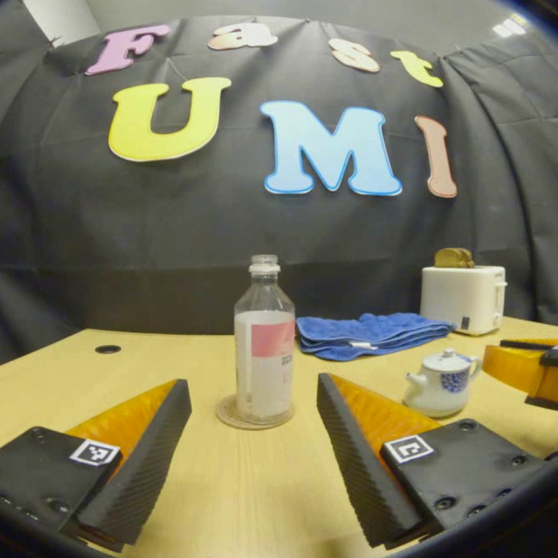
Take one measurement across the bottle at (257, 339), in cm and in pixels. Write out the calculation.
True span ≈ 5.6 cm
Opposite edges: (235, 339), (293, 339)
Span in the image = 293 − 235 = 58 px
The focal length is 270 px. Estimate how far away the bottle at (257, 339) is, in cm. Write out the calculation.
Distance from the camera = focal length × true span ÷ span in the image = 270 × 5.6 ÷ 58 = 26.1 cm
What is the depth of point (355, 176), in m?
0.647
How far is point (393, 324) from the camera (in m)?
0.580
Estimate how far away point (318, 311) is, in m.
0.645
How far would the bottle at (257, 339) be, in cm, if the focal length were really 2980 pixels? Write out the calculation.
Distance from the camera = focal length × true span ÷ span in the image = 2980 × 5.6 ÷ 58 = 287.7 cm
